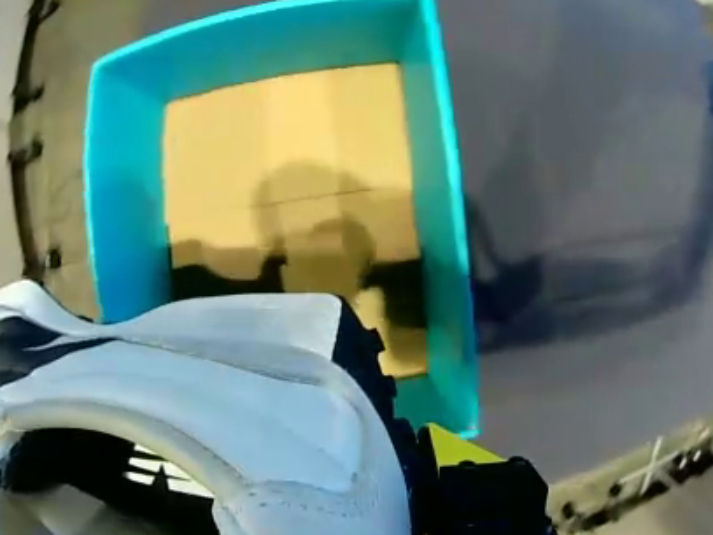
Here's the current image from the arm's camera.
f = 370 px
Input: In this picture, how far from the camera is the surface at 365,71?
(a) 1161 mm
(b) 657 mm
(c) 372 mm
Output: (c)
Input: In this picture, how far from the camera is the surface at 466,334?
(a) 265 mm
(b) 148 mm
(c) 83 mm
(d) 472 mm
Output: (a)
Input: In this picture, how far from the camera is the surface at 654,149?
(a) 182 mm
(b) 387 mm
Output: (b)
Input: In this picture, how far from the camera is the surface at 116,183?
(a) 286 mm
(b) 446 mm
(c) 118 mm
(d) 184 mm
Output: (a)
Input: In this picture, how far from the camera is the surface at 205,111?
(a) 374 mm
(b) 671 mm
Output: (a)
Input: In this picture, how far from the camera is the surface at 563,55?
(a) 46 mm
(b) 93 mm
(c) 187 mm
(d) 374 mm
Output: (d)
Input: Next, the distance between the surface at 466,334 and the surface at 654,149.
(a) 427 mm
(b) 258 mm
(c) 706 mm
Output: (a)
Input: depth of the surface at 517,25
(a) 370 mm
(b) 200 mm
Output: (a)
